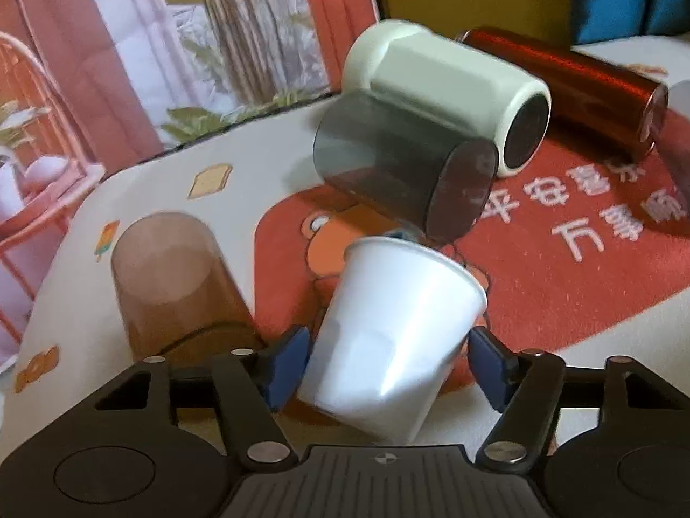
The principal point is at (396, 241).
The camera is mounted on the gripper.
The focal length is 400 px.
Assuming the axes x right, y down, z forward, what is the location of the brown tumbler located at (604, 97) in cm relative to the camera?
(15.2, -9.7, 23.8)
